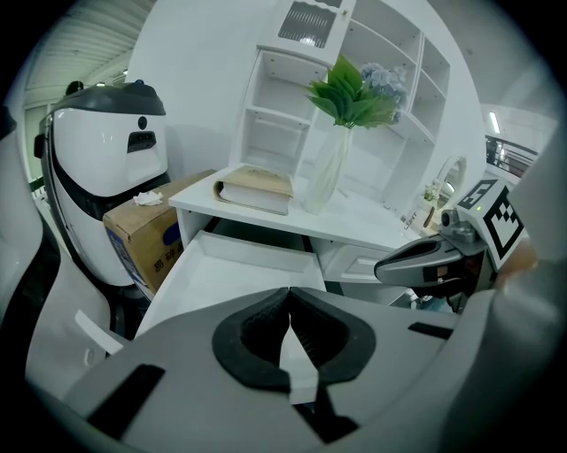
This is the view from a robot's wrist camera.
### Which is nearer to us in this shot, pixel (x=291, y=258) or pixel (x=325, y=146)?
Pixel (x=325, y=146).

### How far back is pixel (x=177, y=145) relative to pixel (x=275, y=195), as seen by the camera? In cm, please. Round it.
Approx. 36 centimeters.

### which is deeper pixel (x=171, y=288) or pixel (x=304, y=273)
Pixel (x=304, y=273).

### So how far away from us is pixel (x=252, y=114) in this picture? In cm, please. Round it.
Approx. 48 centimeters.

